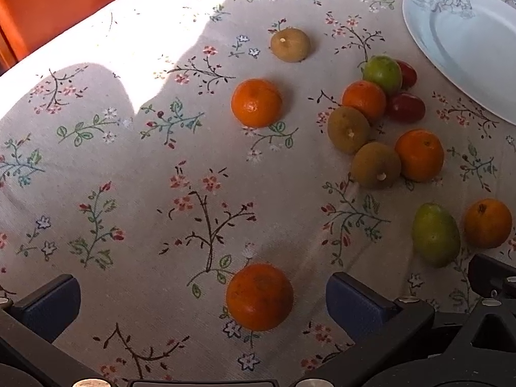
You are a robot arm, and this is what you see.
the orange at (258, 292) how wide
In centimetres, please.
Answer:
I'd estimate 3.0 cm.
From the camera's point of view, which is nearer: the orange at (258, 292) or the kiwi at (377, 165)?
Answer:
It's the orange.
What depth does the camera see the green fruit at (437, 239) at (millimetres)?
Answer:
170 mm or so.
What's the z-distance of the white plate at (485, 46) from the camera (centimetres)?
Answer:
It's 26.9 cm away.
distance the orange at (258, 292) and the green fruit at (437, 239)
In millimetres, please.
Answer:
Approximately 99 mm.
